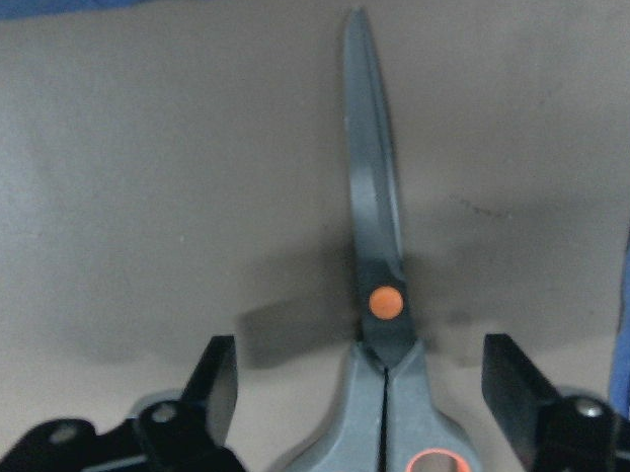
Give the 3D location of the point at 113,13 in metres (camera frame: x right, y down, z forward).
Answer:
(-0.052, -0.057, 0.122)

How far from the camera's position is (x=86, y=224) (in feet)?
0.463

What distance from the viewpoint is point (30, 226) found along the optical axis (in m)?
0.141

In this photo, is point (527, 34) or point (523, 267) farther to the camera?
point (523, 267)

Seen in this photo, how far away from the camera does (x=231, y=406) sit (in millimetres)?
139

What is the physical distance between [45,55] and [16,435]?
128 mm

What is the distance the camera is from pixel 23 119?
131 mm

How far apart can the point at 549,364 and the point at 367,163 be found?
95 millimetres

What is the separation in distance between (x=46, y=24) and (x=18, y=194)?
48 millimetres

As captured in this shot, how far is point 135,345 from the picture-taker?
0.155 m

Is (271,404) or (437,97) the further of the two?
(271,404)

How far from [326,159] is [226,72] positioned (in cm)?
3.6

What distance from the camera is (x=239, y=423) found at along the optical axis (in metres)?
0.166

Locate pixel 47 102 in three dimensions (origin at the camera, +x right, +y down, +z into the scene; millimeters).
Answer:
(-73, -36, 129)

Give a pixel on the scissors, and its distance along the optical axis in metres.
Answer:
[379, 263], 0.143 metres

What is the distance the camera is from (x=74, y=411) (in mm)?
163

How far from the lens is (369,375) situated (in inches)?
5.99

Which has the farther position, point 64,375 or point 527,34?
point 64,375
